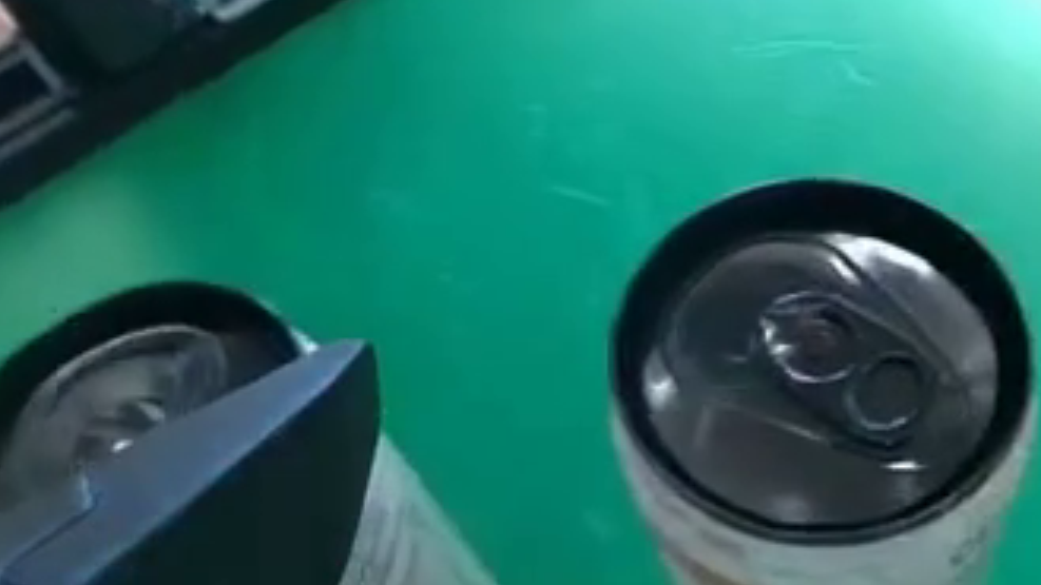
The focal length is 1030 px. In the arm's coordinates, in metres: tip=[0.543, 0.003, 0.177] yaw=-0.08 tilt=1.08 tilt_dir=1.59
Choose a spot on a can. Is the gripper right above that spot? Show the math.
Can: pixel (824, 425)
Going straight down, the gripper lands at: (773, 464)
Error right in the picture ≈ 0.006 m
Error up in the picture ≈ 0.004 m
Picture right, in the arm's axes = (cos(yaw), sin(yaw)) = (cos(-0.08), sin(-0.08)) = (0.997, -0.080)
Picture up, in the arm's axes = (-sin(yaw), cos(yaw)) = (0.080, 0.997)
Move = error right * picture right + error up * picture up = 0.006 * (0.997, -0.080) + 0.004 * (0.080, 0.997) = (0.006, 0.004) m
Target = tip + move = (0.543, 0.003) + (0.006, 0.004) = (0.549, 0.007) m
Distance to move = sqrt(0.006^2 + 0.004^2) = 0.007 m
Lined up (within 0.02 m)? 0.007 < 0.02, so yes
